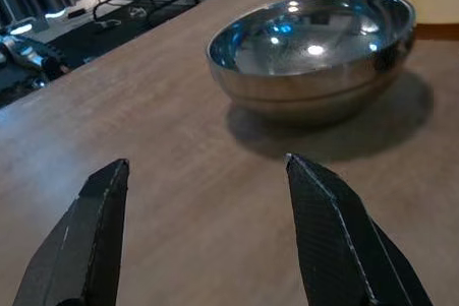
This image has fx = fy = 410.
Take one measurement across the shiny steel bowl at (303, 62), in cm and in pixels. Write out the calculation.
Physical span ≈ 14.3 cm
Endpoints: (220, 85), (414, 33)
Span in the image = sqrt((414 - 220)^2 + (85 - 33)^2) = 201 px
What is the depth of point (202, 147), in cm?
36.2
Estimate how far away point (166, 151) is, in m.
0.371
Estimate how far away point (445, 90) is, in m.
0.318
